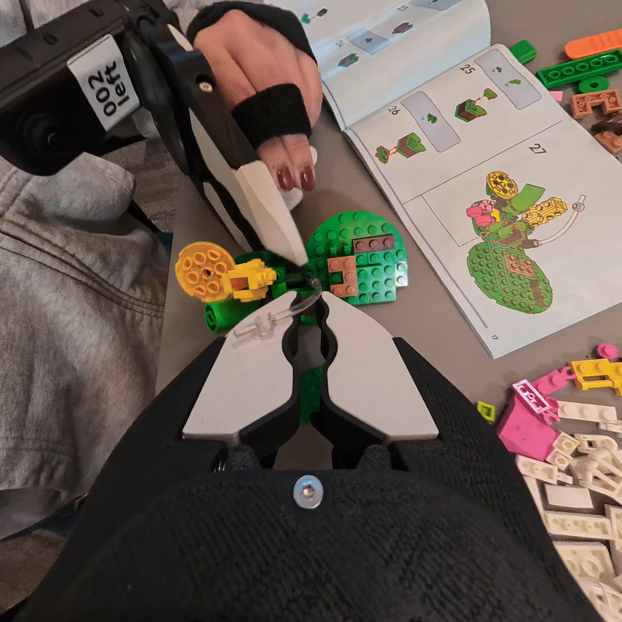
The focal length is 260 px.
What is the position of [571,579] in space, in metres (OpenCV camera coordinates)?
(0.043, 0.044, 0.043)

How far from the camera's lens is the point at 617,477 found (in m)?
0.117

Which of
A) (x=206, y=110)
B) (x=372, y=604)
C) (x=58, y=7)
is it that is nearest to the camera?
(x=372, y=604)

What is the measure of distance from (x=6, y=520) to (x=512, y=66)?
48.1 centimetres

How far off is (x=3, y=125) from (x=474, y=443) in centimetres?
21.9

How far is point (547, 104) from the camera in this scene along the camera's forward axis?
0.569 ft

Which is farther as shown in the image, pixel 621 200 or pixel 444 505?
pixel 621 200

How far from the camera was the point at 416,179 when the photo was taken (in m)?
0.181

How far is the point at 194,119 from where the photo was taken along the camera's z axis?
12.7 centimetres

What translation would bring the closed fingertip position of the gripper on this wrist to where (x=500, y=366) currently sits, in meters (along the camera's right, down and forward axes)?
(0.106, 0.040, 0.001)

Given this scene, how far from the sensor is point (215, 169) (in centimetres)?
14.0

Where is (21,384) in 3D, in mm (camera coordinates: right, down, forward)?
(-179, 45, 162)

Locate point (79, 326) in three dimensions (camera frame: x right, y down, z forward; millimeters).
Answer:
(-176, 12, 199)

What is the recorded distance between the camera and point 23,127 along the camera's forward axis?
12.4 centimetres

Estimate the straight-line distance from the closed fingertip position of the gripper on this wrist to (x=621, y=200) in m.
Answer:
0.189

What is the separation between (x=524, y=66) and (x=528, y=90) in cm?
2.9

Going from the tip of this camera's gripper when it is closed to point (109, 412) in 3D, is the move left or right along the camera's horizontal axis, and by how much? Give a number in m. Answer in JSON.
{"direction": "left", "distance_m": 0.172}

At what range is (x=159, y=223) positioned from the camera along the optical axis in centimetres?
117.4

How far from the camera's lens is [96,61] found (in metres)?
0.133

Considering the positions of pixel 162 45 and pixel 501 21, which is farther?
pixel 501 21

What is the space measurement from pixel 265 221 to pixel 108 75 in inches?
4.75

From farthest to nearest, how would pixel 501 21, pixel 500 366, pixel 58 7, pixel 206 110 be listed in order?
1. pixel 501 21
2. pixel 58 7
3. pixel 500 366
4. pixel 206 110

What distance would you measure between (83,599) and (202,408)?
0.118ft

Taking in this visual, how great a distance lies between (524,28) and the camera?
0.196 m

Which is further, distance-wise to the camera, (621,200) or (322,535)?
(621,200)

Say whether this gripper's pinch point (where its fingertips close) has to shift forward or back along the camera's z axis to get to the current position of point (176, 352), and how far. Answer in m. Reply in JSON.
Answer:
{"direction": "forward", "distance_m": 0.046}

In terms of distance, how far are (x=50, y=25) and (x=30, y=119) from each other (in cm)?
4.7
